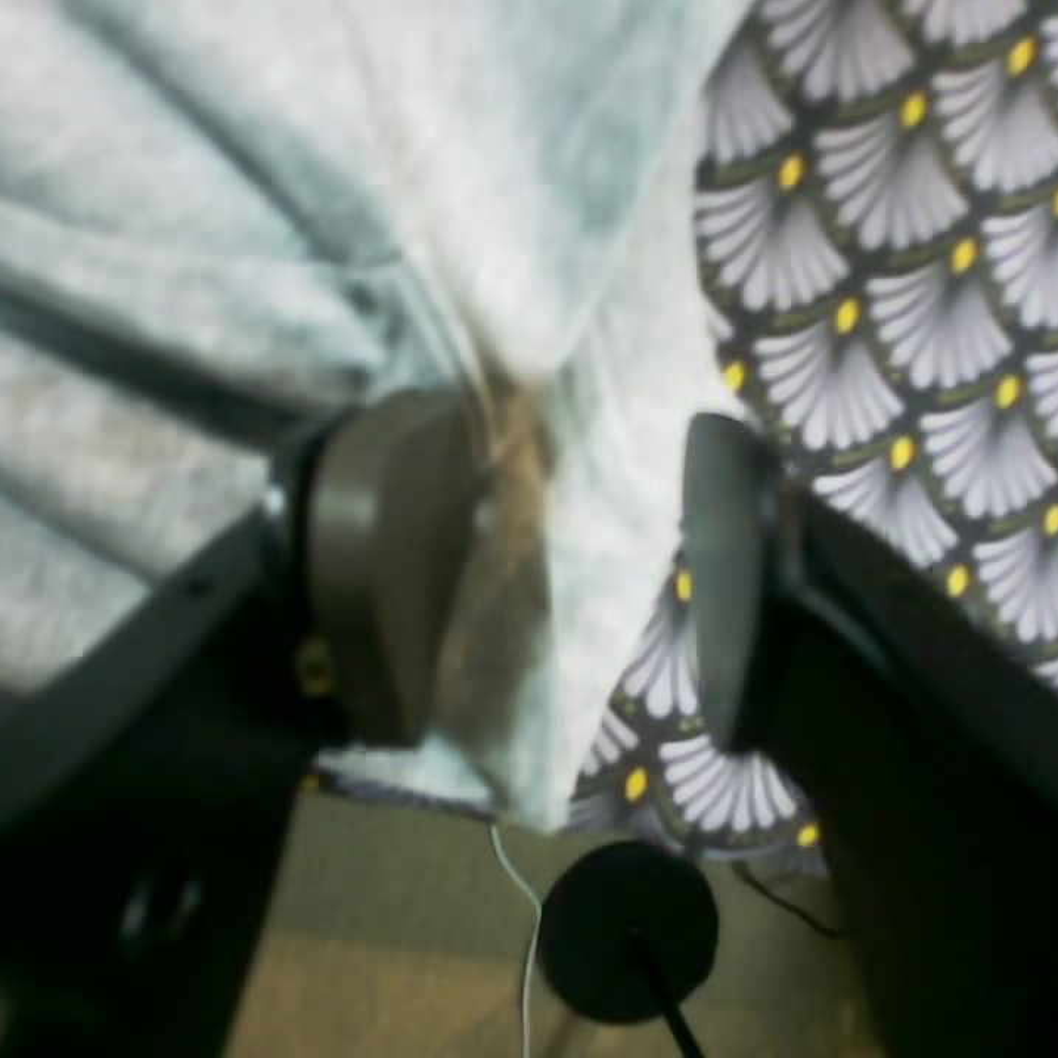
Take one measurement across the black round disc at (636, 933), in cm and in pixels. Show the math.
Actual span ≈ 19.6 cm
Endpoints: (540, 933), (717, 933)
Apparent span = 717 - 540 = 177 px
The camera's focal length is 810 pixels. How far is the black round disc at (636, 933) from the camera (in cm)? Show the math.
Distance = focal length · actual span / apparent span = 810 · 19.6 / 177 = 89.7 cm
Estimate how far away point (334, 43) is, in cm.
11.4
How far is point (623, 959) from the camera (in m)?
0.872
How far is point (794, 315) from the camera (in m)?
0.152
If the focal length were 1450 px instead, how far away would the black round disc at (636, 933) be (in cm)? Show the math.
Distance = focal length · actual span / apparent span = 1450 · 19.6 / 177 = 160.6 cm
